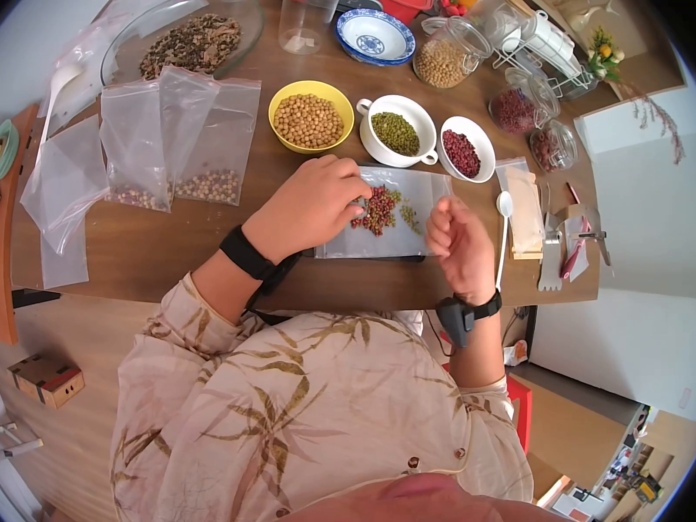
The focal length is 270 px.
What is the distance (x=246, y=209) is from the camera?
1.163 feet

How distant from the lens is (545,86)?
14.10 inches

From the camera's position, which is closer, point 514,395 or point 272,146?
point 272,146

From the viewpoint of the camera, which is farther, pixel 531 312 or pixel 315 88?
pixel 531 312

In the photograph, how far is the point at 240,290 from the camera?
282 mm

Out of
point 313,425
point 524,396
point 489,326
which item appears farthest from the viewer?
point 524,396

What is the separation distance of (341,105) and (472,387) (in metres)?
0.481

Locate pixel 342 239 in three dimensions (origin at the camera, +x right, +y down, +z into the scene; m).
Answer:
(-0.007, -0.029, 0.366)

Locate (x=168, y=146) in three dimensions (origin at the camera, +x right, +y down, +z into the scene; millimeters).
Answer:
(-227, -151, 264)

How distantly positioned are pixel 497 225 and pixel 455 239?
0.193 metres

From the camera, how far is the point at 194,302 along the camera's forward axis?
0.268 m

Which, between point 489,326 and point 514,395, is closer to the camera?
point 489,326

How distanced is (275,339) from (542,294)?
0.603 meters

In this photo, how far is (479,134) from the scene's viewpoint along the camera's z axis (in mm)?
399

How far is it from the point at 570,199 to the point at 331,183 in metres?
0.749

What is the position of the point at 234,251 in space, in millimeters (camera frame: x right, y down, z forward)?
(-118, -11, 262)

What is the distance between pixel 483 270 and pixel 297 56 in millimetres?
475

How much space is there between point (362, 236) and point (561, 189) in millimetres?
641

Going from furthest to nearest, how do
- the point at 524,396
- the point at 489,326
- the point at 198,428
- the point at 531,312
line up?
the point at 531,312
the point at 524,396
the point at 489,326
the point at 198,428

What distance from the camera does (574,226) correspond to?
1.728 feet

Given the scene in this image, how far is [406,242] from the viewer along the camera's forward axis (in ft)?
1.295

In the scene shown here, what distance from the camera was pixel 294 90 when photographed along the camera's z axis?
1.115 ft

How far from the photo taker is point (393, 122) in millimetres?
393
